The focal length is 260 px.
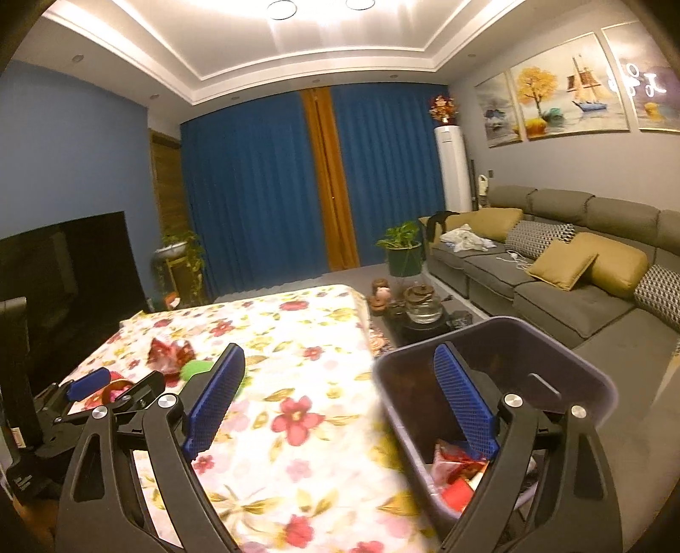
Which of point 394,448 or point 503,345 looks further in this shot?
point 503,345

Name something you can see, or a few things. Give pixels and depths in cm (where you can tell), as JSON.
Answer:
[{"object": "grey bin", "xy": [595, 379]}, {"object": "sofa", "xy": [553, 293], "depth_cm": 107.1}]

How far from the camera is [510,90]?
168.7 cm

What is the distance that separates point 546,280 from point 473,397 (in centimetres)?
163.8

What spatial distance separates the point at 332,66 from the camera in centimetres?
224.1

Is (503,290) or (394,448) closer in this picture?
(394,448)

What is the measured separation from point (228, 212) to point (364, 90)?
2.32 metres

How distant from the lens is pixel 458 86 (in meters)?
2.50

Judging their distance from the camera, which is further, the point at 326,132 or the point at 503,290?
the point at 326,132

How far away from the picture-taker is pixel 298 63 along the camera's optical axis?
2.20m

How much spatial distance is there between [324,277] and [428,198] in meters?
1.66

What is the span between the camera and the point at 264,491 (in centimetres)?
18.8

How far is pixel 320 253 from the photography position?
3211 millimetres

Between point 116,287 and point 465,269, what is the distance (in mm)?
2544

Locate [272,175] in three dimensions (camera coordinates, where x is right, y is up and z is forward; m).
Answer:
(-0.792, 1.235, 2.920)

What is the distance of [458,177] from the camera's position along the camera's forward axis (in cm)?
276.1

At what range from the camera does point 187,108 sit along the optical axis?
87.73 inches

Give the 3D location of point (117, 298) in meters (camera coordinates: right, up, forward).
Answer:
(-1.472, -0.131, 1.288)
